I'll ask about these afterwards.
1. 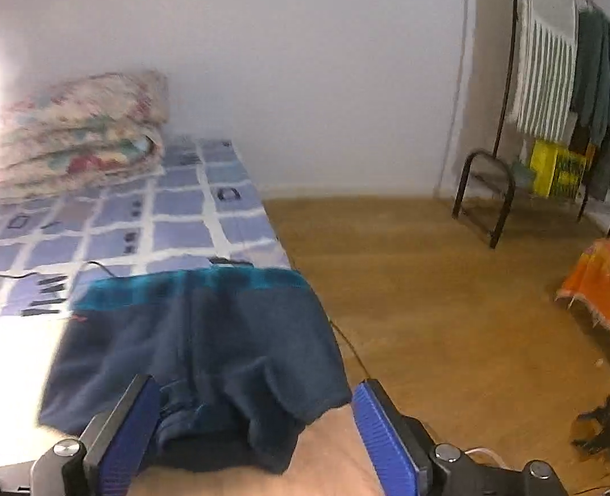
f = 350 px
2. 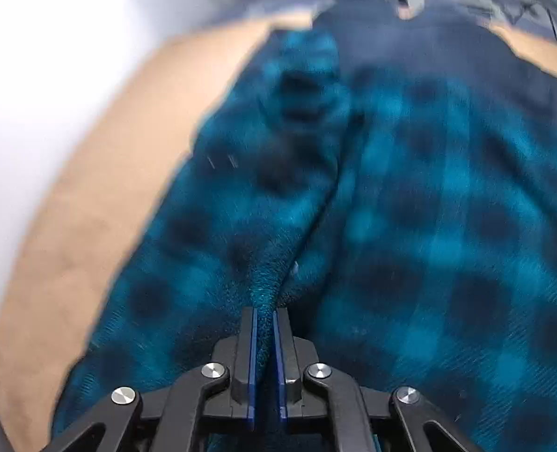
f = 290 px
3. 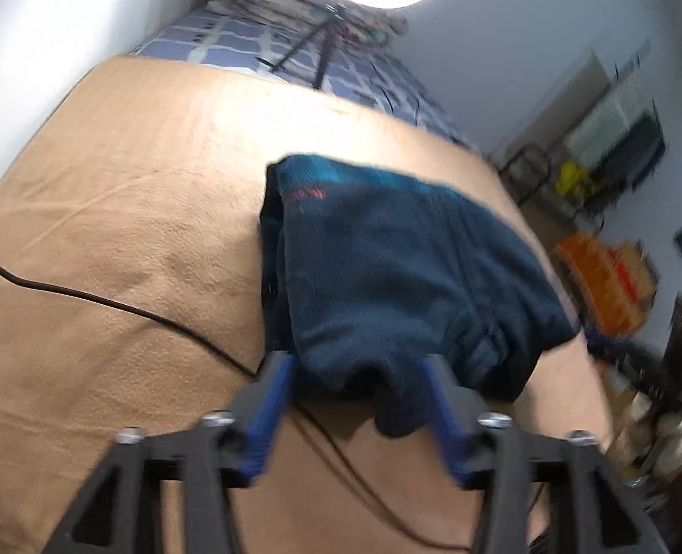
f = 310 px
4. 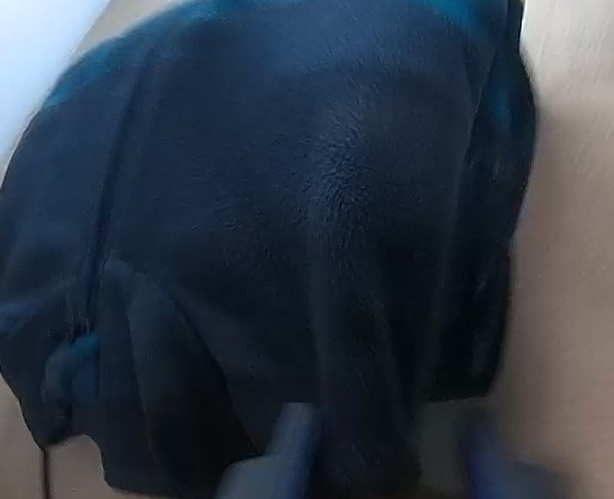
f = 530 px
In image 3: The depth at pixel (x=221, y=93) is 39 centimetres.
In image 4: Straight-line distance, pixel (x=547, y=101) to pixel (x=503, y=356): 14 centimetres.
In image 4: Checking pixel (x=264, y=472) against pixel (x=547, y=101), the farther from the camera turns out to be pixel (x=547, y=101).
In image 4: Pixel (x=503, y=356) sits 18 centimetres from the camera.
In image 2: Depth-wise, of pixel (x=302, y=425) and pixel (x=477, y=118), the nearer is pixel (x=302, y=425).
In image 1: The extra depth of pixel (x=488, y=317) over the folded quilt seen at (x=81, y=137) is 21 centimetres.
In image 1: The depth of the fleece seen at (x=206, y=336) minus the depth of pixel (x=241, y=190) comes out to -52 centimetres.
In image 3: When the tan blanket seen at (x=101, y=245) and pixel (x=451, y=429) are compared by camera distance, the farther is the tan blanket seen at (x=101, y=245).
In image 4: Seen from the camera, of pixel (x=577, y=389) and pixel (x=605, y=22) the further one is pixel (x=605, y=22).
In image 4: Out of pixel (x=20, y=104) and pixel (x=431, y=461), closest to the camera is pixel (x=431, y=461).
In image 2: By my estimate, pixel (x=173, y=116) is 30 centimetres from the camera.
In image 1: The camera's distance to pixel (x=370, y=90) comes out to 144 centimetres.
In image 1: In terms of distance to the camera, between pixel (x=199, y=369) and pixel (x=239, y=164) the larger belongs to pixel (x=239, y=164).
